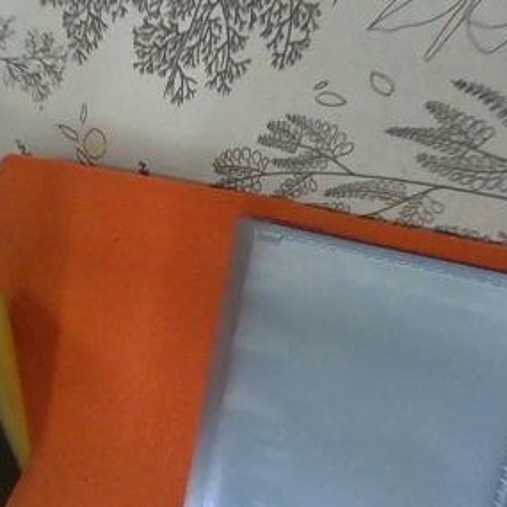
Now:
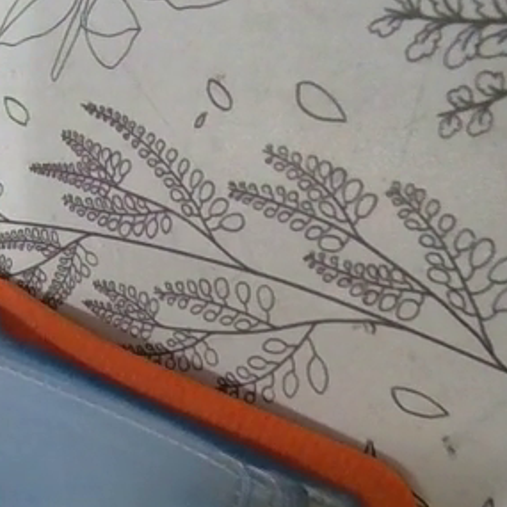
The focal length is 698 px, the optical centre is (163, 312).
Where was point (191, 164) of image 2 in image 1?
out of view
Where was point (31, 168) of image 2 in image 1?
[387, 130]
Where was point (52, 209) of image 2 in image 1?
[403, 165]
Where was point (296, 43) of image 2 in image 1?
out of view
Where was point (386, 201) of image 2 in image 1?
out of view
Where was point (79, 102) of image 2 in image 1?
[449, 79]
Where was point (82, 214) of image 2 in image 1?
[434, 170]
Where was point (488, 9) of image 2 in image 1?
out of view
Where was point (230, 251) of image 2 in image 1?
out of view
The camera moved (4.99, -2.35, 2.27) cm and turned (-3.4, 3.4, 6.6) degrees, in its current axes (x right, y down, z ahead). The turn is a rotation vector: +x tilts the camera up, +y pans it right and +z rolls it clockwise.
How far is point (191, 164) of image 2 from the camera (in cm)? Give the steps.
Match in image 1: out of view, so can't triangulate
Depth ≈ 9.1 cm
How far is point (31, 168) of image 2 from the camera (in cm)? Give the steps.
Match in image 1: (387, 130)
Lens distortion: small
Corrected for the turn = (387, 130) rotated by (3.4, -3.4, -6.6) degrees = (321, 66)
Disparity in x = 321 - 31 = 290 px
Pixels from centre = 321 - 163 = 158 px
Depth = (focal length * move right - pixels from centre * move ahead) / disparity = (698 * 4.99 - 158 * 2.27) / 290 = (3483.02 - 358.66) / 290 = 3124.36 / 290 = 10.8 cm
